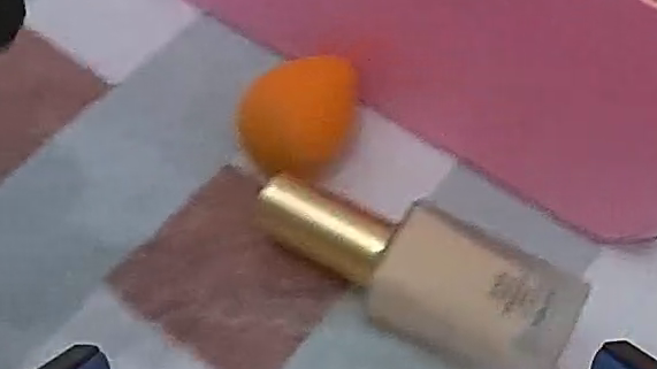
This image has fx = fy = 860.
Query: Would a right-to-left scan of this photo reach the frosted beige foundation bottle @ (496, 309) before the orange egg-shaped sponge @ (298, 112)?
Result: yes
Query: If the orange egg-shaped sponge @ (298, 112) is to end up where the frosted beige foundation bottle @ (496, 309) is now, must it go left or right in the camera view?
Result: right
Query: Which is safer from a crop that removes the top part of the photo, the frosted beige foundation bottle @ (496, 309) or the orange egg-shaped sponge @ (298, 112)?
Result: the frosted beige foundation bottle
